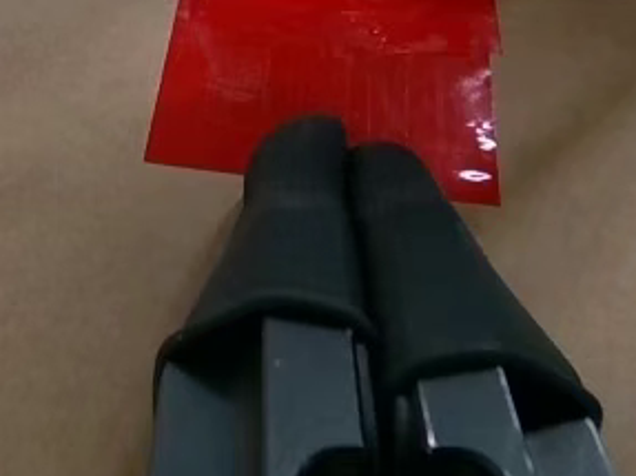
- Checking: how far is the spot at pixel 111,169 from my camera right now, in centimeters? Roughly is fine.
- Looks like 11 centimeters.
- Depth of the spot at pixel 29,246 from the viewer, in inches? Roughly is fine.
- The spot at pixel 29,246 sits about 4 inches away.
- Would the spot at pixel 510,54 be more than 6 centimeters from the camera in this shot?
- yes
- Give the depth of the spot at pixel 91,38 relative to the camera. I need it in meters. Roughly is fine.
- Depth: 0.12 meters.
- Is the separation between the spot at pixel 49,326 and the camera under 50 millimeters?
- no
